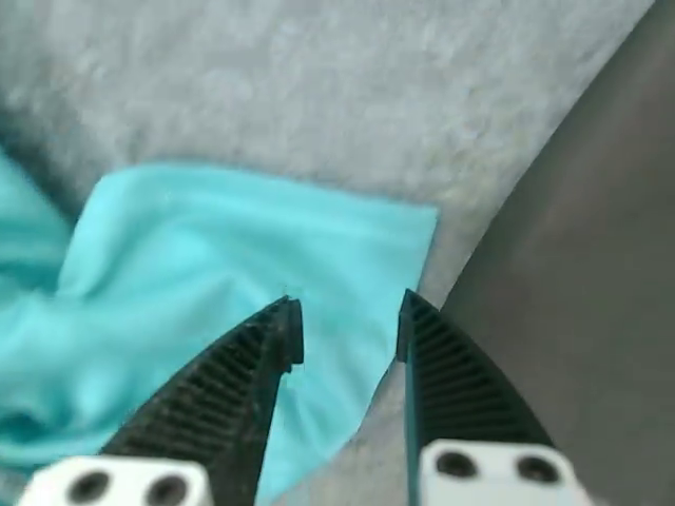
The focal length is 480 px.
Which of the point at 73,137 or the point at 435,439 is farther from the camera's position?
the point at 73,137

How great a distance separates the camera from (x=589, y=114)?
133 millimetres

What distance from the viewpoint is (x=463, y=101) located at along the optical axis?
0.462ft

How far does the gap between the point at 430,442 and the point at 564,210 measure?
0.086m

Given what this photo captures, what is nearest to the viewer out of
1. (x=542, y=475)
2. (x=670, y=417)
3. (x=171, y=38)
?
(x=542, y=475)

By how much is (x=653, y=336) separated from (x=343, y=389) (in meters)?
0.104

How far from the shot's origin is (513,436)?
8.3cm

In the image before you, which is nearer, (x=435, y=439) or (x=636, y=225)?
(x=435, y=439)

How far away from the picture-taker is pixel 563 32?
0.134 m

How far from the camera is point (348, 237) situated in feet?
0.514

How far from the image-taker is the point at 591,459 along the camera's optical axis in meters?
0.174

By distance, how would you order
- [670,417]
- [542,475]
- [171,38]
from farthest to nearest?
[670,417]
[171,38]
[542,475]

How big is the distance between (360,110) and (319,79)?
0.048ft

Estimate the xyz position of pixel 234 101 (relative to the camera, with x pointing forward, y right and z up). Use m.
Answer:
(0.141, -0.028, 0.042)

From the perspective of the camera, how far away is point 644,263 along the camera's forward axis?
14.4cm

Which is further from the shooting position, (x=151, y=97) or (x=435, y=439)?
(x=151, y=97)

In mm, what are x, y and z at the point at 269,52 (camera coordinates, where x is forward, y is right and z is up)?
(135, -18, 55)

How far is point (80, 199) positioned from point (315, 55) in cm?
8.7

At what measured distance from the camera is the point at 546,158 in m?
0.142

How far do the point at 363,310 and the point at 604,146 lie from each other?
0.088 meters

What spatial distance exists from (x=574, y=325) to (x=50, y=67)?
0.175m

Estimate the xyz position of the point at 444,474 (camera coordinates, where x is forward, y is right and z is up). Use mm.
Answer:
(76, 18, -36)

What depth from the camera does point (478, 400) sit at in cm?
9.2
